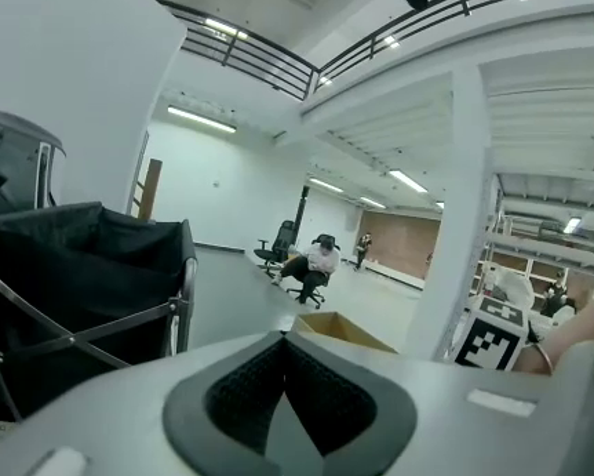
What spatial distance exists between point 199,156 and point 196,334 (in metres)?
3.23

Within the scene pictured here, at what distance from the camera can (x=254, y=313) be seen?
1.88 meters

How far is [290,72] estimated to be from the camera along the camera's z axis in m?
2.89

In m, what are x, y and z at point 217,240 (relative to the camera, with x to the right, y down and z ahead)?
(-1.558, 0.059, 3.890)

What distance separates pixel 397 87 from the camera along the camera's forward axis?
1571mm

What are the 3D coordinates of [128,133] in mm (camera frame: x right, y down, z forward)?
(-918, -576, 865)

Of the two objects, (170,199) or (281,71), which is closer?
(281,71)

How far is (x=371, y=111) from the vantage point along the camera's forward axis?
2.08 meters

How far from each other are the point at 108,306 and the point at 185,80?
303.9 centimetres

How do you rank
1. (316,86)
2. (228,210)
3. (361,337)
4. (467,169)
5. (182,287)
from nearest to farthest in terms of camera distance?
(182,287), (467,169), (361,337), (316,86), (228,210)

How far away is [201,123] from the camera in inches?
130.22

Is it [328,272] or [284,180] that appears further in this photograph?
[284,180]

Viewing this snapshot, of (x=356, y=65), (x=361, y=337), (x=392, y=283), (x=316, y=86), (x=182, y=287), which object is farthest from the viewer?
(x=392, y=283)

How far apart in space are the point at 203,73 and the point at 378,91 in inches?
88.02

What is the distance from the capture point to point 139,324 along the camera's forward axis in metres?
0.35

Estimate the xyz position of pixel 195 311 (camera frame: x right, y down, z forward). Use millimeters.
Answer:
(-842, 617, 1573)

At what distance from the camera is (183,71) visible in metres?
2.06

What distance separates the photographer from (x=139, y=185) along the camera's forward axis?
2.05 metres

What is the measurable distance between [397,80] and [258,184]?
3.07 meters

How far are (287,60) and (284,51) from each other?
241mm

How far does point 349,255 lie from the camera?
18.625ft

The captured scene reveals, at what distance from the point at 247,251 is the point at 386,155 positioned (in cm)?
336.3

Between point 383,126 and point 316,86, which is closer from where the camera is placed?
point 383,126
